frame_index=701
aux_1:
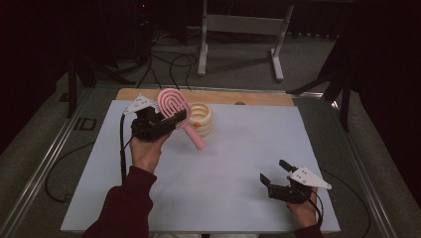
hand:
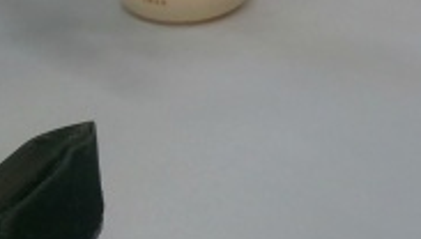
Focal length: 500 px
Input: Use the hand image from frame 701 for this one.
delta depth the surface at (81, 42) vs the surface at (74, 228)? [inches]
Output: I'd say 10.6in.
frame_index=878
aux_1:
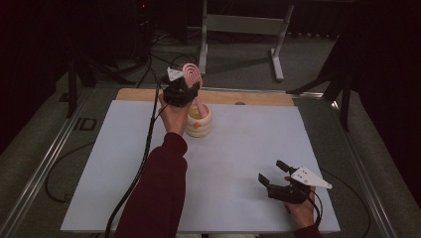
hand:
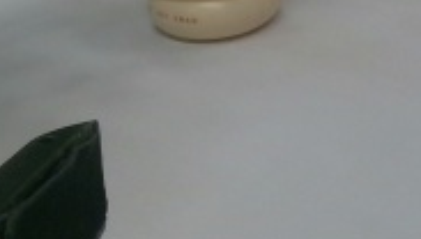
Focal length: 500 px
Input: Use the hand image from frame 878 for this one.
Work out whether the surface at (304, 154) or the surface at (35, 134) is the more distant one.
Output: The farther one is the surface at (35, 134).
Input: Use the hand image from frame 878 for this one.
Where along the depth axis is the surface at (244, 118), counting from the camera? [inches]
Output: Maybe 11.0in.
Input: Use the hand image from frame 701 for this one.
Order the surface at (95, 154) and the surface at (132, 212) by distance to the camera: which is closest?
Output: It looks like the surface at (95, 154) is nearer.
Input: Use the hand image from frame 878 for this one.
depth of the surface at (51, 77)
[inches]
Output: It's 13.9in away.
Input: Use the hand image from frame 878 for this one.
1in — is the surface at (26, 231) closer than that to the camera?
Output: no
